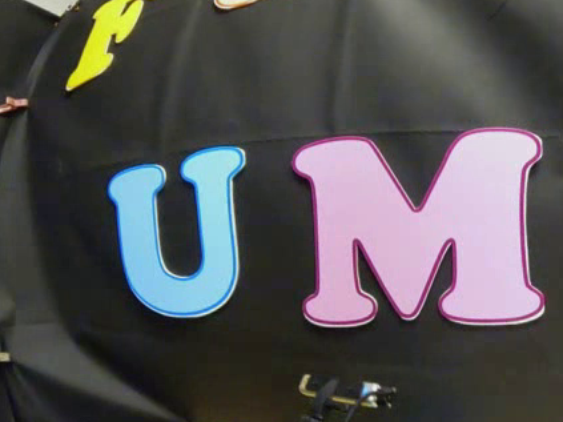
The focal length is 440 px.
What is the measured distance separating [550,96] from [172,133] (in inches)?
25.05

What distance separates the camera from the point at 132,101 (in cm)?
83.3

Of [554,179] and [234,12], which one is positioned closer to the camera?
[554,179]

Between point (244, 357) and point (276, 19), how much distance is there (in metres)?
0.688

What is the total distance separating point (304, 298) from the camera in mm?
666

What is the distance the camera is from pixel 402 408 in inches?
23.98

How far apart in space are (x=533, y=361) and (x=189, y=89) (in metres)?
0.796

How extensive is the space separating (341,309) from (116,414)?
2.058 ft

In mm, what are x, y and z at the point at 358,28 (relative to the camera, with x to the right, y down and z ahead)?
(94, -349, 656)

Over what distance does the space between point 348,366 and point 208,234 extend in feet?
1.116

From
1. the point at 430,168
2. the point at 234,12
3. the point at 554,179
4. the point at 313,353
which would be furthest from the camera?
the point at 234,12

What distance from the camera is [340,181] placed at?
0.635m

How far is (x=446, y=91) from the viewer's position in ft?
1.893

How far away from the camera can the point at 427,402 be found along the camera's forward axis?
58.6 centimetres

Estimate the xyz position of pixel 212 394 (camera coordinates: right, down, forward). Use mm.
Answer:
(-167, 391, 781)

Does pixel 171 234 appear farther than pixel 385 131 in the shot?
Yes

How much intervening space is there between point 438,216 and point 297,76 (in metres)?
0.356

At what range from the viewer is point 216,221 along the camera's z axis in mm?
720

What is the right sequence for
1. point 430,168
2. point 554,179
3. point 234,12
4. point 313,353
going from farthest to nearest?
point 234,12 > point 313,353 > point 430,168 > point 554,179

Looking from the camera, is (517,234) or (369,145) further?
(369,145)

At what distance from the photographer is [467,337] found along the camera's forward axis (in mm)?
546

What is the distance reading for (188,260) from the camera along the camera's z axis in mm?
743

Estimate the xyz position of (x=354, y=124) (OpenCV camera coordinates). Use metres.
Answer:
(0.103, -0.150, 0.636)
